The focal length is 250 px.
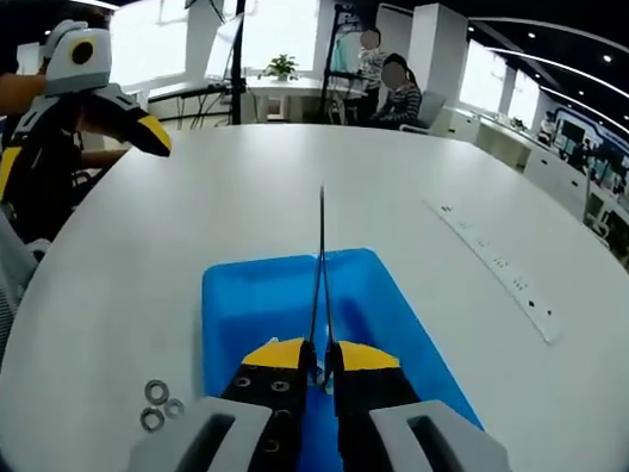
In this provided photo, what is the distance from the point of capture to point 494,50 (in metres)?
3.083

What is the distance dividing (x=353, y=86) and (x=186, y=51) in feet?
10.241

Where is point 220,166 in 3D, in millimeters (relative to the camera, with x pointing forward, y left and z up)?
(406, 163, 120)

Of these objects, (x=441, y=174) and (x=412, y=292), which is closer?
(x=412, y=292)

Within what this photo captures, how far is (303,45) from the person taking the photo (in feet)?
10.525

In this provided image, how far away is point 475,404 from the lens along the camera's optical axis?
0.128 metres

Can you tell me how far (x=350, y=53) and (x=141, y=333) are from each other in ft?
6.577

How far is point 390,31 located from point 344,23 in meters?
2.873

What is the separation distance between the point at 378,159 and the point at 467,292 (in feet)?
1.179

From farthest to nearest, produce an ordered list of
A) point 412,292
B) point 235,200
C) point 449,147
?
point 449,147, point 235,200, point 412,292

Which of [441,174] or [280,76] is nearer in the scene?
[441,174]

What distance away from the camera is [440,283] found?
231 mm

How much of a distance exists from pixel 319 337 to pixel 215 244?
0.145 meters

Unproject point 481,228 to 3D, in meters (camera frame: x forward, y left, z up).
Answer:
(0.324, -0.255, 0.010)

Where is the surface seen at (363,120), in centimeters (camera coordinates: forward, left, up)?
(207.0, -44.0, 103.4)

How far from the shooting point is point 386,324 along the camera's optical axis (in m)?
0.161

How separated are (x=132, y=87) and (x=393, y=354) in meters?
4.917

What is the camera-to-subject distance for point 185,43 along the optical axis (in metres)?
2.779

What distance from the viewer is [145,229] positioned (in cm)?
25.4

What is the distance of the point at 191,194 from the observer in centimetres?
32.3

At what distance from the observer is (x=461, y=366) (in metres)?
0.157

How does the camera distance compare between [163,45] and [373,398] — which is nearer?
[373,398]

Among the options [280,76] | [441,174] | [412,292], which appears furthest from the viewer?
[280,76]
